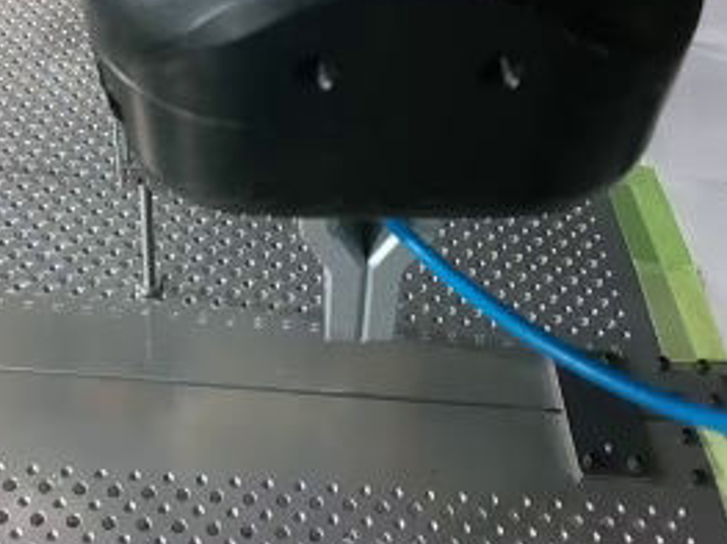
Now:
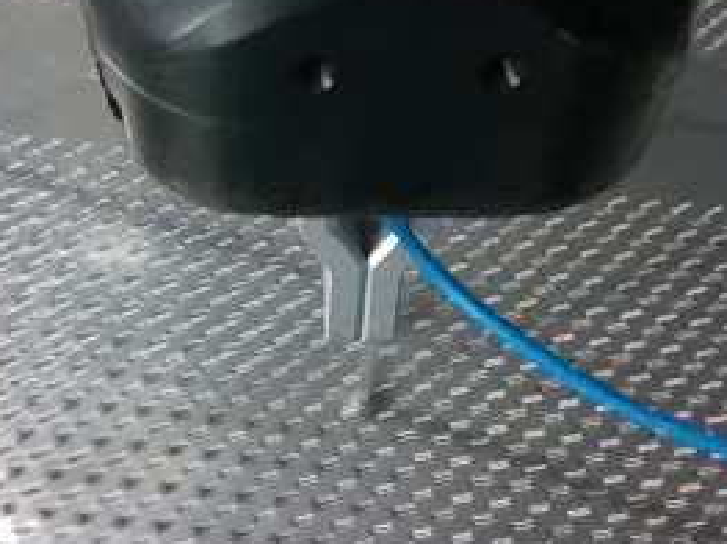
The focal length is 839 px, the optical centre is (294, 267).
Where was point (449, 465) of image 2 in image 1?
out of view
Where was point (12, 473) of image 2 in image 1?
out of view
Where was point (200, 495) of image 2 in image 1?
out of view
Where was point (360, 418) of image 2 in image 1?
out of view
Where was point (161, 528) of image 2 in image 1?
out of view
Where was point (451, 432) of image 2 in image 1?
out of view
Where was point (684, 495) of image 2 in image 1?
out of view
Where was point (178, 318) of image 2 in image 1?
out of view
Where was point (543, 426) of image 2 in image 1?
out of view
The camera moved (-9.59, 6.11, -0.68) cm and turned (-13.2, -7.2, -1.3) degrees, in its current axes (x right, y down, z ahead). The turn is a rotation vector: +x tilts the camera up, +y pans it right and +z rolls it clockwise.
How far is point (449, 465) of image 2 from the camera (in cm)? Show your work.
In image 1: out of view, so can't triangulate
Depth ≈ 44.6 cm
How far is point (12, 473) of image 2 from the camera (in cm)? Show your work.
In image 1: out of view, so can't triangulate
Depth ≈ 44.0 cm
